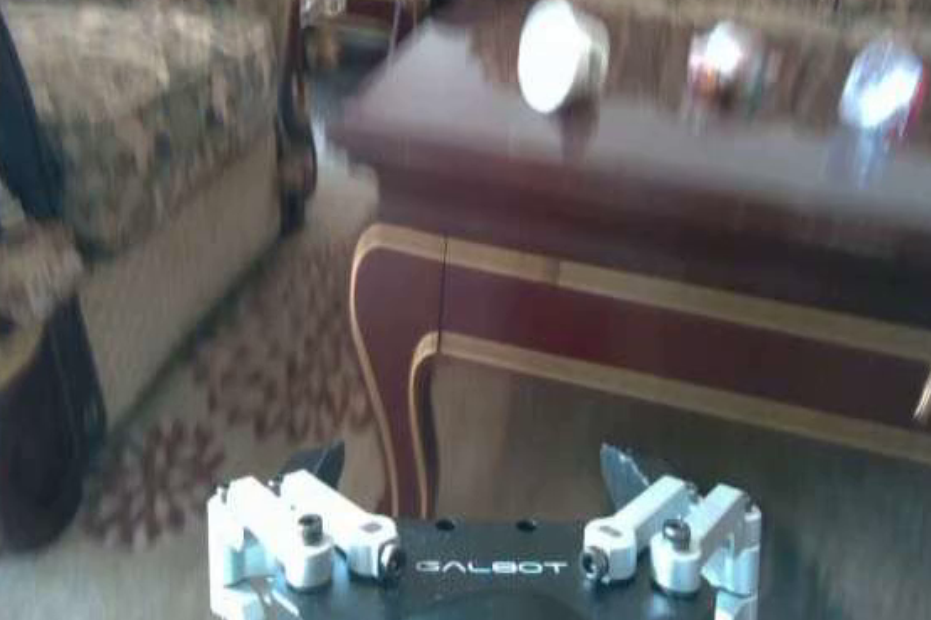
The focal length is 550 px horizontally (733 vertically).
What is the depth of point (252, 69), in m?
1.038
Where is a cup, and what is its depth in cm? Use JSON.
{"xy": [560, 52], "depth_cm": 59.3}
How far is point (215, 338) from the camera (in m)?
1.138
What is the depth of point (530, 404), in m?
1.066
